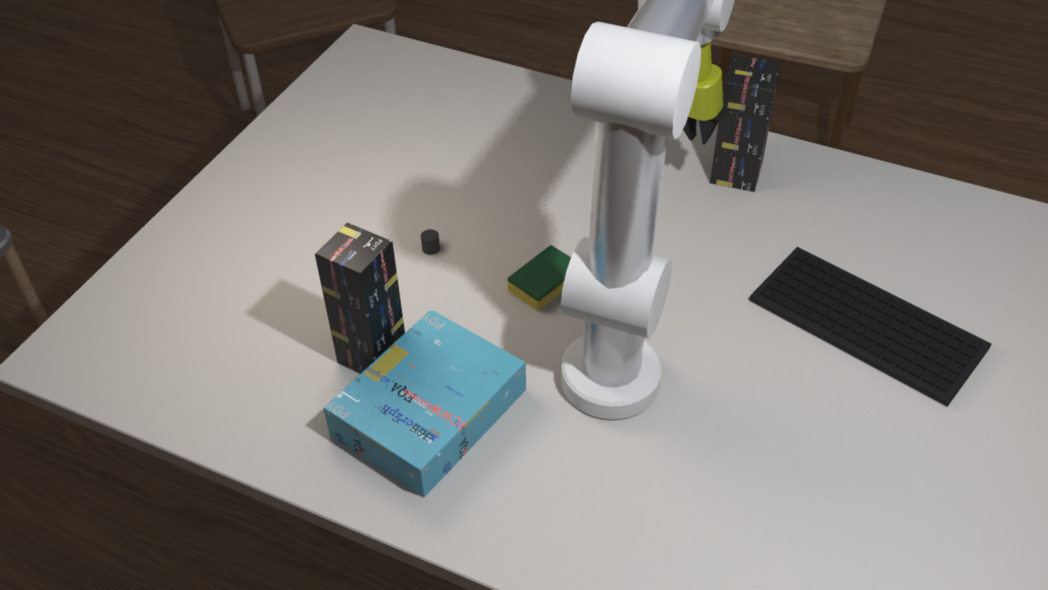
What is the Euclidean distance between the cylinder near (430,242) and the keyboard near (872,325)? Measure in feet.
2.1 ft
Please tell me the depth of the keyboard near (872,325) as seen from the camera. Measure in feet.
4.9 ft
From the camera, how far is the box near (744,122)? Measure in feet.
5.4 ft
Kindly provide the distance between the spot at pixel (388,459) and the box near (744,122). Measure in feet.
2.4 ft
Compute the depth of the cylinder near (430,242) in camera coordinates. Measure in feet.
5.3 ft
